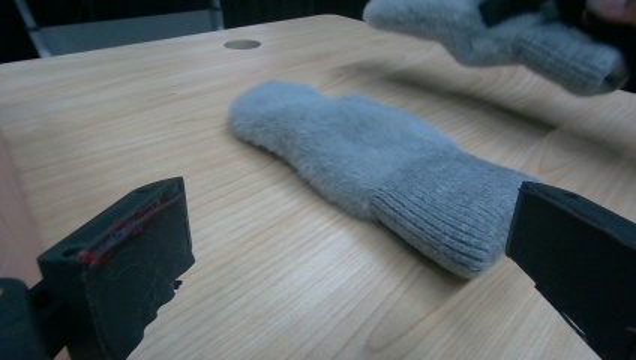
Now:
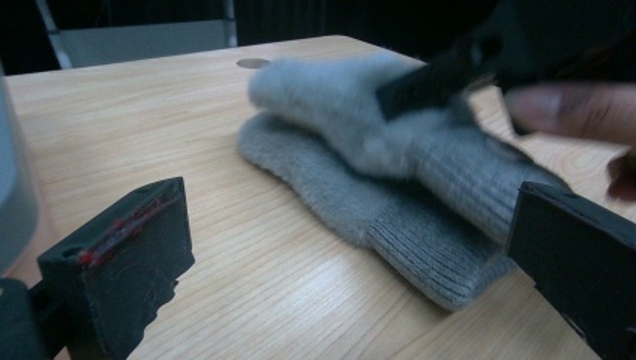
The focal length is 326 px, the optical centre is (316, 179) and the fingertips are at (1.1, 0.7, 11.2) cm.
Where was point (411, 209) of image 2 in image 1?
[418, 174]
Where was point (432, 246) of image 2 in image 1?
[443, 210]
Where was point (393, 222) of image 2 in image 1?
[399, 189]
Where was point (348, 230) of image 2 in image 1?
[351, 202]
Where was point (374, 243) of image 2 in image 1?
[379, 214]
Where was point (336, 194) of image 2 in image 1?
[336, 165]
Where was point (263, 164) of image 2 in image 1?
[256, 140]
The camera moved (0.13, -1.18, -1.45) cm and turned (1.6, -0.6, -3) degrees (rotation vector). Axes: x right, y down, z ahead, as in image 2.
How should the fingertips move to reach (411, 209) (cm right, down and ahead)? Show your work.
Same point in image 1: (418, 174)
Lens distortion: small
Without the rotation = (418, 174) rotated by (-1.6, 0.6, 3) degrees = (422, 189)
Parallax in y = 189 − 209 = -20 px
Pixels from centre = 189 − 179 = 10 px
Depth = (focal length × move down − pixels from centre × move ahead) / parallax = (326 × (-1.18) − 10 × (-1.45)) / (-20) = (-384.68 − (-14.5)) / (-20) = -370.18 / (-20) = 18.5 cm
Right of the camera = (x − centre x) × depth / focal length = (411 − 316) × 18.5 / 326 = 5.4 cm
Down from the camera = (y − centre y) × depth / focal length = (209 − 179) × 18.5 / 326 = 1.7 cm
Offset = (right, down, depth) − fingertips = (5.4, 1.7, 18.5) − (1.1, 0.7, 11.2) = (4.3, 1.0, 7.3) cm
Between the fingers? no
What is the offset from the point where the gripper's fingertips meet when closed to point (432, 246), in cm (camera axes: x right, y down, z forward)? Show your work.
Same point in image 1: (443, 210)
Lens distortion: small
Without the rotation = (443, 210) rotated by (-1.6, 0.6, 3) degrees = (445, 226)
Parallax in y = 226 − 246 = -20 px
Pixels from centre = 226 − 179 = 47 px
Depth = (focal length × move down − pixels from centre × move ahead) / parallax = (326 × (-1.18) − 47 × (-1.45)) / (-20) = (-384.68 − (-68.15)) / (-20) = -316.53 / (-20) = 15.8 cm
Right of the camera = (x − centre x) × depth / focal length = (432 − 316) × 15.8 / 326 = 5.6 cm
Down from the camera = (y − centre y) × depth / focal length = (246 − 179) × 15.8 / 326 = 3.2 cm
Offset = (right, down, depth) − fingertips = (5.6, 3.2, 15.8) − (1.1, 0.7, 11.2) = (4.5, 2.5, 4.6) cm
Between the fingers? no
